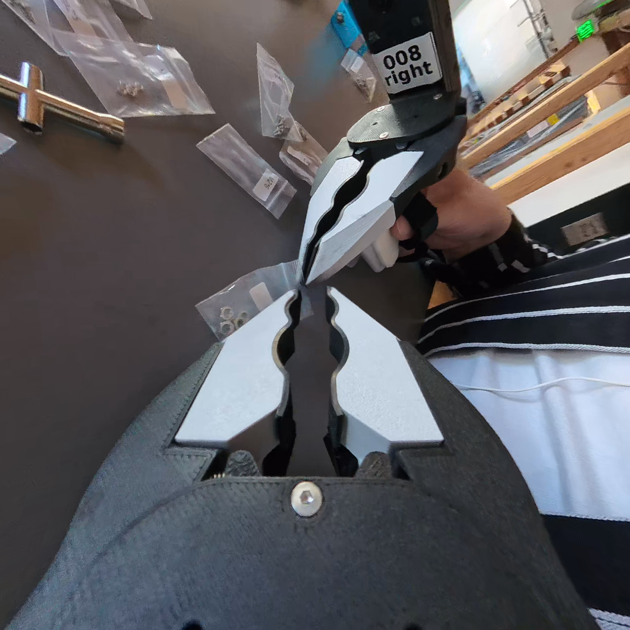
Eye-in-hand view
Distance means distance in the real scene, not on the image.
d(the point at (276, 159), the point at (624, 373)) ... 259 mm
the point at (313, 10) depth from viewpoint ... 332 mm
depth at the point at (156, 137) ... 140 mm
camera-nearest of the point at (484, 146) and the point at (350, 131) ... The point at (350, 131)
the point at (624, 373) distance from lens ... 150 mm
